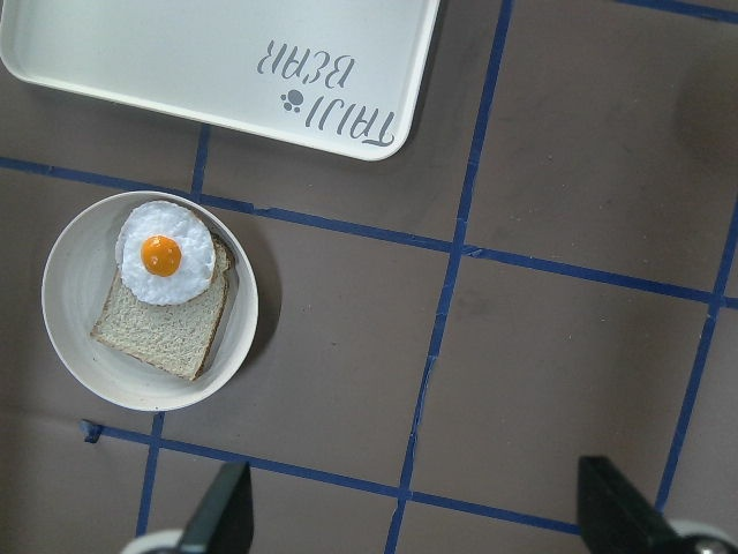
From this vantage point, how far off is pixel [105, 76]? 48.2 centimetres
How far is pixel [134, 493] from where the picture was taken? 52.3 centimetres
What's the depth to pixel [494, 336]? 48.9 centimetres
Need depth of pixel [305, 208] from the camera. 48.5 centimetres
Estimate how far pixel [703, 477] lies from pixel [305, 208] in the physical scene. 44.5 centimetres
